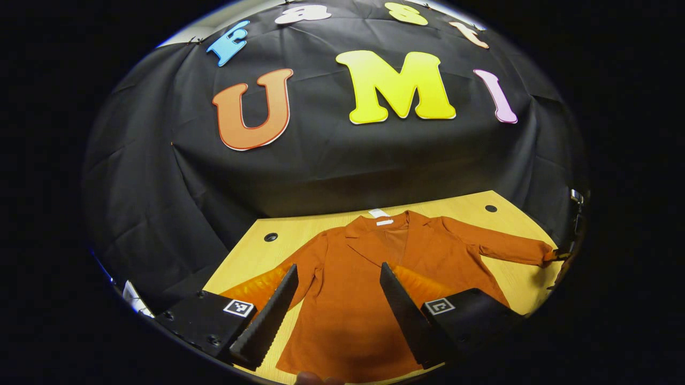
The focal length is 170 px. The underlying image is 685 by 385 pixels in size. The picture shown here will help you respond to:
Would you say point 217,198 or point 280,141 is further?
point 217,198

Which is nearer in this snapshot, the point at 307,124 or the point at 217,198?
the point at 307,124

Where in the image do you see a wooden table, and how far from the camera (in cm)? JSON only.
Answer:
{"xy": [251, 256], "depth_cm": 44.2}

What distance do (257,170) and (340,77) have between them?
0.415 meters

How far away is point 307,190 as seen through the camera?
0.554 metres

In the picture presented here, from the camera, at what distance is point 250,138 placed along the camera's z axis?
0.460m

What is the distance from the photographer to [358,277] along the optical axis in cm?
31.9

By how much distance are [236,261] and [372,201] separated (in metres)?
0.507

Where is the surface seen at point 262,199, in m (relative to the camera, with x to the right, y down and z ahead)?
(-0.294, 0.016, 0.592)

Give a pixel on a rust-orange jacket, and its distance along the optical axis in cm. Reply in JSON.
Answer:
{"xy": [369, 289], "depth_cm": 28.5}

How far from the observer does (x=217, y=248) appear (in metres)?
0.589

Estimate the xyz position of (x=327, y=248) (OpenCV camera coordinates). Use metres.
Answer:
(-0.035, 0.155, 0.422)

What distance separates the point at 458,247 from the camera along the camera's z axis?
0.320m

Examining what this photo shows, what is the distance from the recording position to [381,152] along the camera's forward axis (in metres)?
0.463

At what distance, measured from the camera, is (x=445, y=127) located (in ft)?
1.336

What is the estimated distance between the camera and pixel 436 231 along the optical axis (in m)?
0.403

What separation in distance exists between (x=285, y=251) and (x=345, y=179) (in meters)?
0.304

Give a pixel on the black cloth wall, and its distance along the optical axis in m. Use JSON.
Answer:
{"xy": [320, 171], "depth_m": 0.504}

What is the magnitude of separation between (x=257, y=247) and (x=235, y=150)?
0.372 meters
